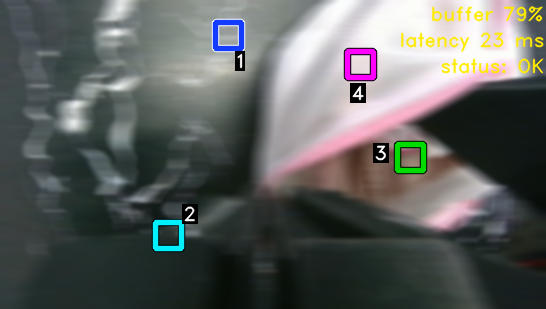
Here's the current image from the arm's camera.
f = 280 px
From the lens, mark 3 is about 7.0 inches away.
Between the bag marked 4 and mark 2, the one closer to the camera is the bag marked 4.
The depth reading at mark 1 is 7.6 inches.
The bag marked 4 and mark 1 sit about 4.4 inches from each other.
